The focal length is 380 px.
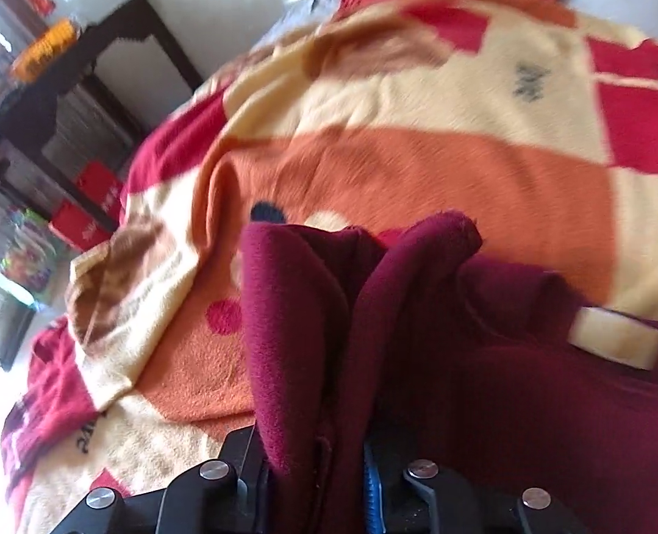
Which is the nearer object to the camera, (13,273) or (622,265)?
(622,265)

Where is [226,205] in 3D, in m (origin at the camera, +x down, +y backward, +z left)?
(-0.048, -0.279, 0.078)

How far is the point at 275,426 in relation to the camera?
77 mm

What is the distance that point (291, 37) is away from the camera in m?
0.419

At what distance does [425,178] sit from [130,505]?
0.205 meters

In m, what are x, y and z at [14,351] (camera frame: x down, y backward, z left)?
(0.416, -1.489, 1.729)

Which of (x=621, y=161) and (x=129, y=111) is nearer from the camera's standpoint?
(x=621, y=161)

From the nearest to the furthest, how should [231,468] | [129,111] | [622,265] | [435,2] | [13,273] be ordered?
[231,468], [622,265], [435,2], [13,273], [129,111]

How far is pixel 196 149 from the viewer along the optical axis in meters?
0.327

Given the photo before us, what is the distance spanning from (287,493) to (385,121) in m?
0.231

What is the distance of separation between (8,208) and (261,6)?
1.721 m

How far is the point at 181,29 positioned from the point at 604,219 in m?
1.730

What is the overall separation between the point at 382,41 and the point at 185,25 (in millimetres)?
1476

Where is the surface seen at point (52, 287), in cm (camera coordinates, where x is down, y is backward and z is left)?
(7.0, -155.7, 142.9)

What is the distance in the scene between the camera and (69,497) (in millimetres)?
223

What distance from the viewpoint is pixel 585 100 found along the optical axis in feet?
0.687

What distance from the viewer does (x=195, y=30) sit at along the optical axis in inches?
51.31

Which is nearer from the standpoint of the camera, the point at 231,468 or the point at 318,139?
the point at 231,468

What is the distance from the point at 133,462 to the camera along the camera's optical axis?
226mm

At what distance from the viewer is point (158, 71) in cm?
154.6

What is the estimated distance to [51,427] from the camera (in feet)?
0.785

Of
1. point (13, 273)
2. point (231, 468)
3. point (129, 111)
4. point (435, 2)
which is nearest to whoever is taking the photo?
point (231, 468)

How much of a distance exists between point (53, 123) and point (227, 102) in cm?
119.8
